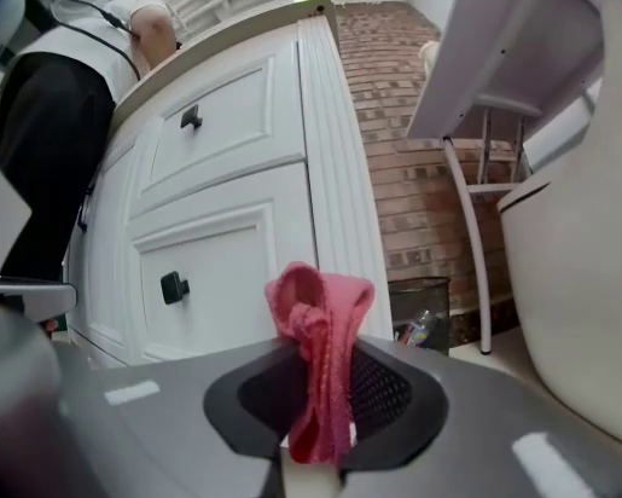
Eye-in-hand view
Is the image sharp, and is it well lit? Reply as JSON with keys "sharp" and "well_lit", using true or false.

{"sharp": false, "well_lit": true}

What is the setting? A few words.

Indoors, bathroom-like room with brick wall

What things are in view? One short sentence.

A pink cloth held in a gripper, white cabinets with dark knobs, a brick wall, a trash bin, a white rack, part of a toilet-like white fixture and a person in dark trousers.

Note to self: check how much farther pixel 442,187 is from the camera than pixel 213,320. I need it in cm. Answer in a sentence.

Pixel 442,187 sits 38.4 cm further back.

Is pixel 455,212 nearer to the camera than the bunched pink cloth near 317,342, or the other way round? Tell me briefly.

Looks like the bunched pink cloth near 317,342.

